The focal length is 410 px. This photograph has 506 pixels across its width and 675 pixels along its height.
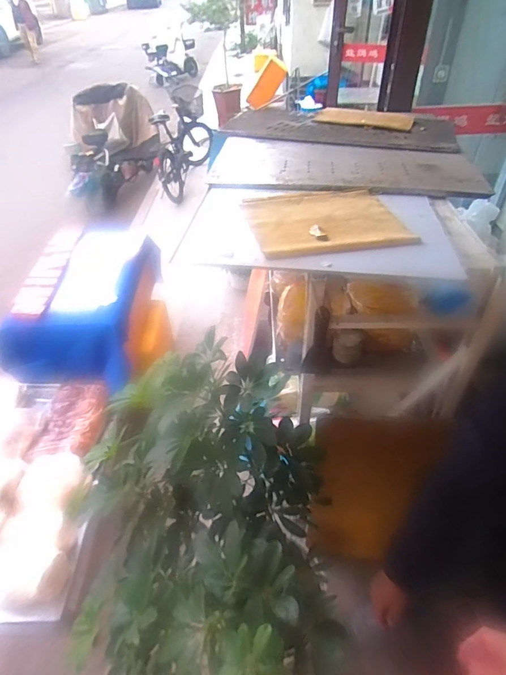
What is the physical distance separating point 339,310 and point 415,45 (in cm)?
117.0

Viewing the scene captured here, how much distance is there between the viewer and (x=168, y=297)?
248.8 centimetres

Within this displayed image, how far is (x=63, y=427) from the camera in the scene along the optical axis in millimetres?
1527

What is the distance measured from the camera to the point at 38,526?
4.436 feet

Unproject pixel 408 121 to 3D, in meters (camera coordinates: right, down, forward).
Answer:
(0.541, -0.750, 1.433)

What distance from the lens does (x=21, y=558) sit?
1.316 meters

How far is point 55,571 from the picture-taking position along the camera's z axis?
1.197 meters

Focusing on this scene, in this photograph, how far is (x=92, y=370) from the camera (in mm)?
1743

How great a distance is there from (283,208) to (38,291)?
3.955 ft

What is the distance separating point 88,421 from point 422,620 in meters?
1.276

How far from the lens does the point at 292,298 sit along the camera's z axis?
1150 mm

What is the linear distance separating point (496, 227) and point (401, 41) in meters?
1.020

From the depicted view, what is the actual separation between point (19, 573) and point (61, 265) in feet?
4.014

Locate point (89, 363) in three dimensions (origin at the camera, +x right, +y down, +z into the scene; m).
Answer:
(-0.691, 0.109, 1.741)

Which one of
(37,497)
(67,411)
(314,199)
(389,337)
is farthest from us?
(67,411)

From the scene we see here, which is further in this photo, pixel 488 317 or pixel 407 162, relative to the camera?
pixel 407 162

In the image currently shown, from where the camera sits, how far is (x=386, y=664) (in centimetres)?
118.1

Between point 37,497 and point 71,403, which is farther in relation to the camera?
point 71,403

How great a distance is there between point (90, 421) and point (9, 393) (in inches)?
17.03

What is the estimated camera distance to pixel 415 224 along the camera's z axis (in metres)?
0.983

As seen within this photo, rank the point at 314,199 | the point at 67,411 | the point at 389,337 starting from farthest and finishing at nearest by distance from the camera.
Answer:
the point at 67,411 > the point at 389,337 > the point at 314,199

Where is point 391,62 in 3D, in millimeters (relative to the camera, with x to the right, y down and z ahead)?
(552, -1092, 1640)

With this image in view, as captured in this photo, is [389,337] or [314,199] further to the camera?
[389,337]
